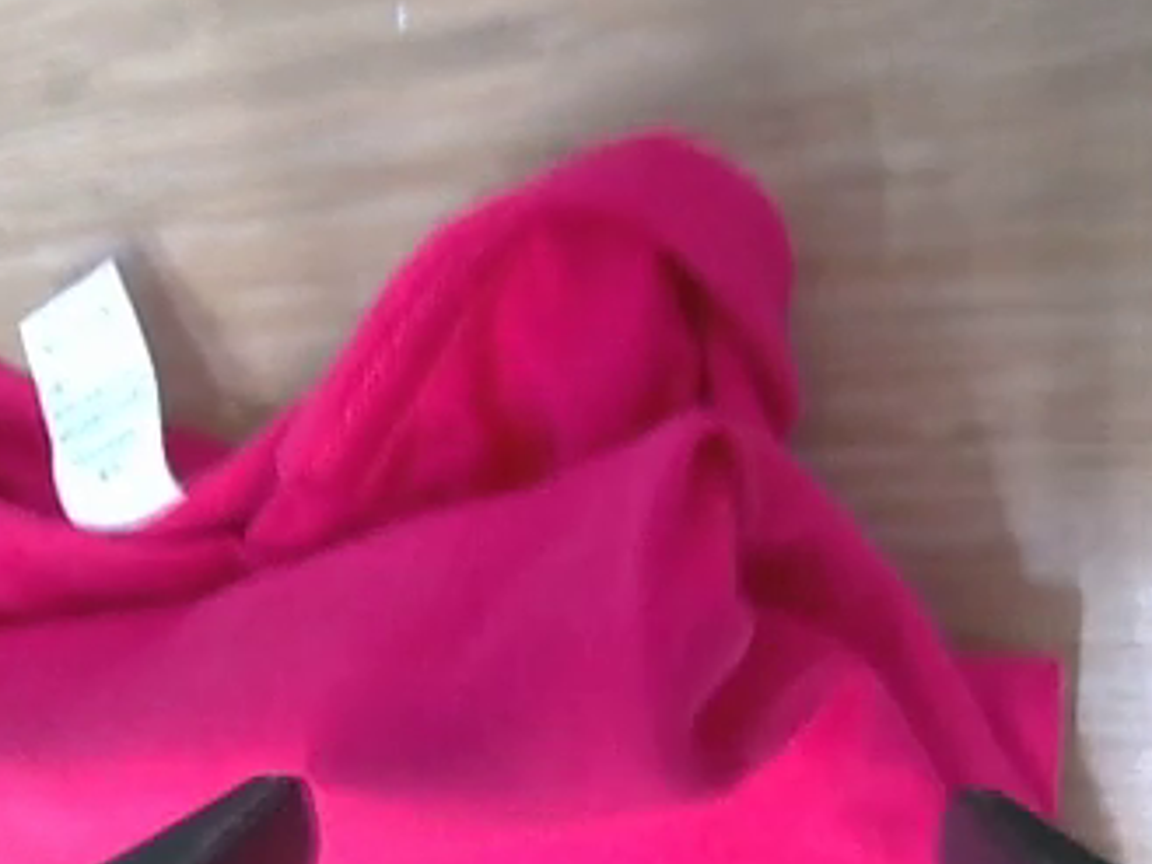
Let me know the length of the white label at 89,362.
1.7 in.
